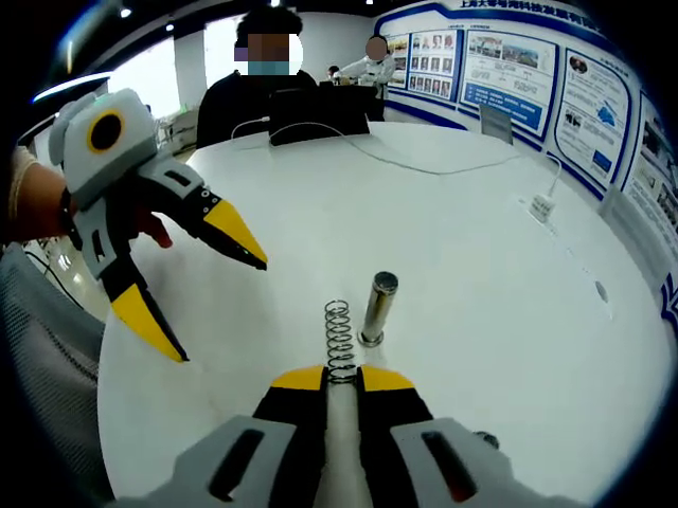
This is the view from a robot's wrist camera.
1. Is it the case that the spring at [339, 337] lies farther from the camera than the pin at [376, 307]? True or false?
true
2. Is it the case that pixel [487, 141] lies farther from the camera than pixel [470, 185]? True or false?
true
3. Is it the case that pixel [503, 255] lies farther from the camera than pixel [231, 314]? True or false?
true
